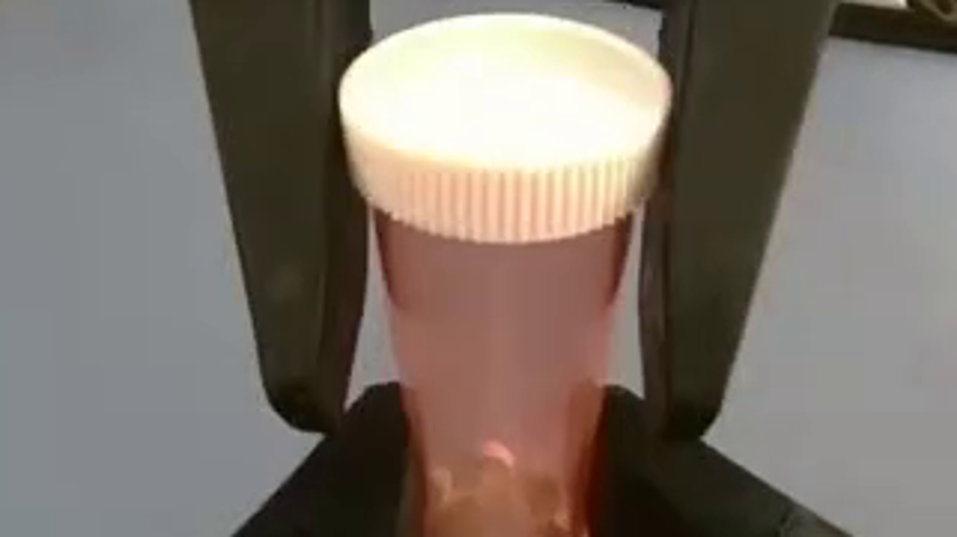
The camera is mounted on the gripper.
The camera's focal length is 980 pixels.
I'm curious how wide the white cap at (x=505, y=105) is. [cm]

2.3 centimetres.

